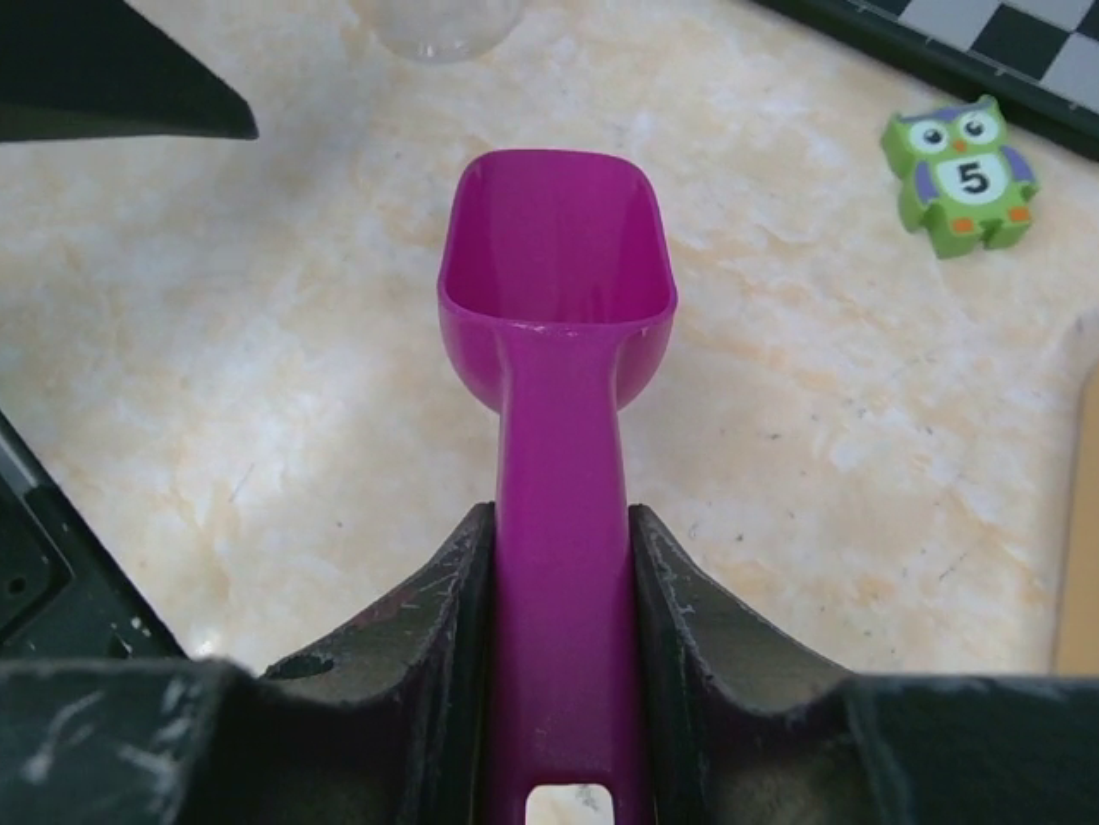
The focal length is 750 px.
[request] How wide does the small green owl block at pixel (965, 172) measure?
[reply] ~5.6 centimeters
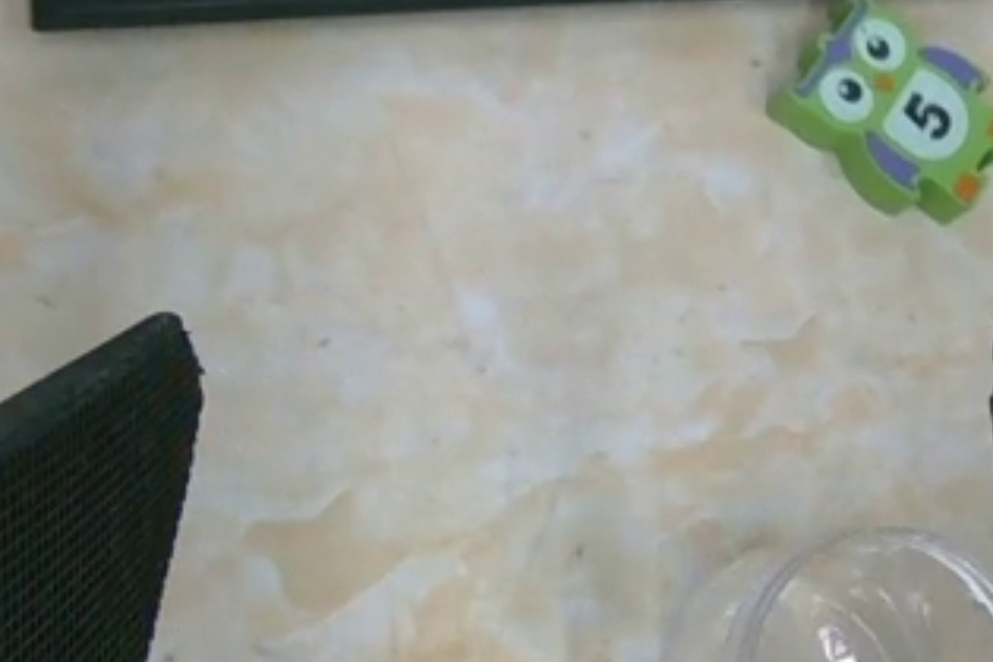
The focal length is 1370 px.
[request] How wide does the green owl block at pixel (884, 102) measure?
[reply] ~6.8 centimeters
